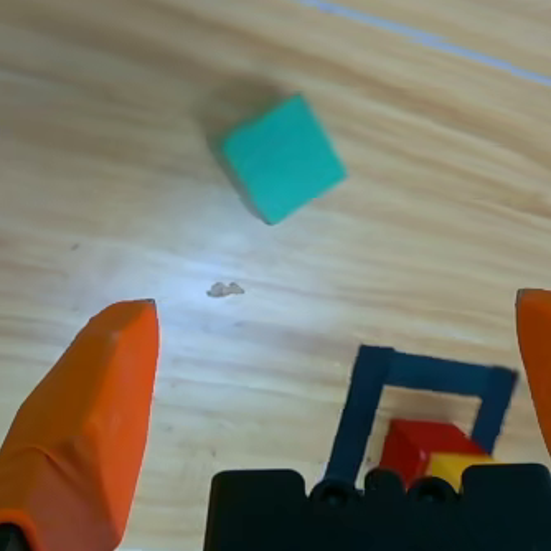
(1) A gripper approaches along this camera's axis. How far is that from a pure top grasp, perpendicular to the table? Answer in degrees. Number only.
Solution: 19
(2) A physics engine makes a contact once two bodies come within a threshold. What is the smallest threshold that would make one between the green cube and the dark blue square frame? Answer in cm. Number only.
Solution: 9.8
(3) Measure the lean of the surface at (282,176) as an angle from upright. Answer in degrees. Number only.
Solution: 89
